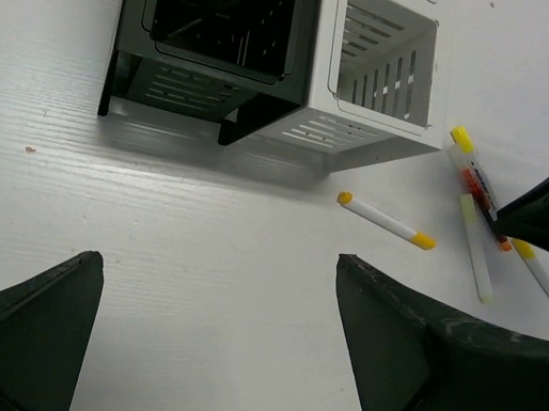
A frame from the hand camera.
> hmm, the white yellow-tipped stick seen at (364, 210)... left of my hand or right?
right
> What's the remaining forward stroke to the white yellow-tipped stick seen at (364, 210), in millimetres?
181
